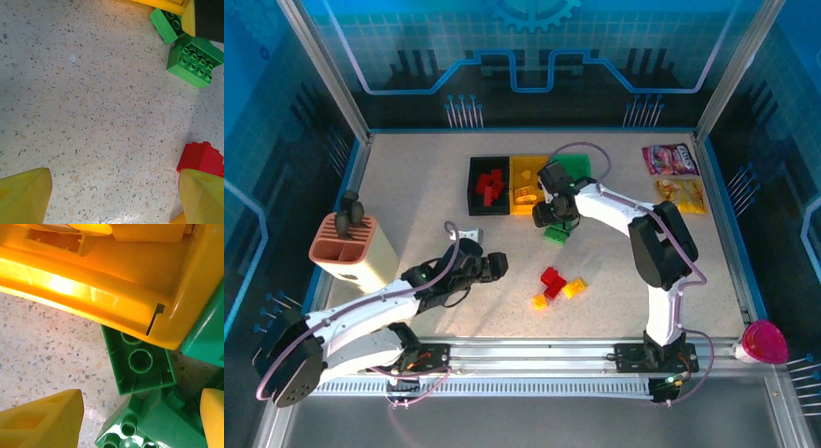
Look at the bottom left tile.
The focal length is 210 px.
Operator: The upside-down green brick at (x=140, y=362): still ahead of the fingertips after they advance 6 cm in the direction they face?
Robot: No.
